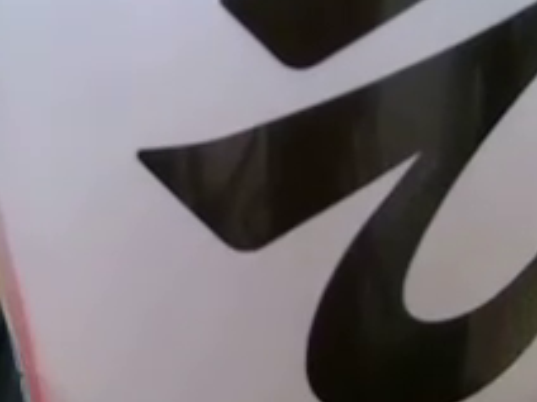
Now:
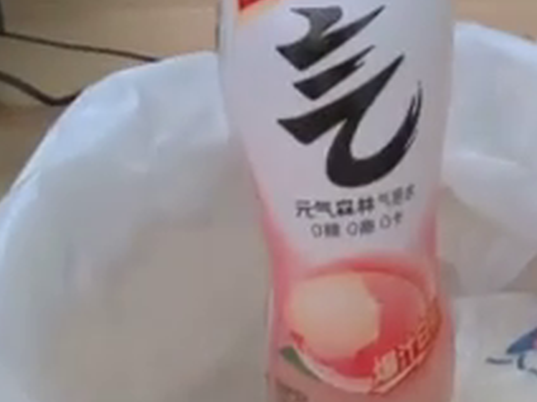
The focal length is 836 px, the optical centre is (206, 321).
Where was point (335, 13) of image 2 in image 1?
out of view
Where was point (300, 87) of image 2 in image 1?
out of view
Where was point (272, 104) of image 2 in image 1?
out of view
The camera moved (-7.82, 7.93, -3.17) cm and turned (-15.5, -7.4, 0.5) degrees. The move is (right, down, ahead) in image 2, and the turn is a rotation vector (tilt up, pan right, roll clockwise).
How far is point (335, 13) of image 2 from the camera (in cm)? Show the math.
In image 1: out of view, so can't triangulate
Depth by eye ≈ 20.8 cm
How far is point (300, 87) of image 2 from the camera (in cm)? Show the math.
In image 1: out of view, so can't triangulate
Depth by eye ≈ 21.8 cm
